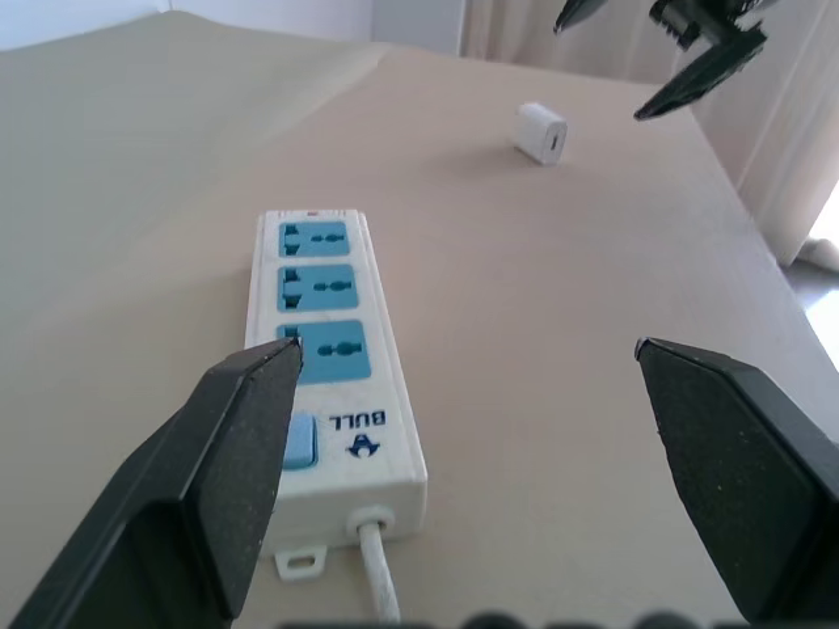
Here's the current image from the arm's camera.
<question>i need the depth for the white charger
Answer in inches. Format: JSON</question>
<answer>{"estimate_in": 16}</answer>
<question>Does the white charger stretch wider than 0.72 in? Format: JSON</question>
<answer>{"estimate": true}</answer>
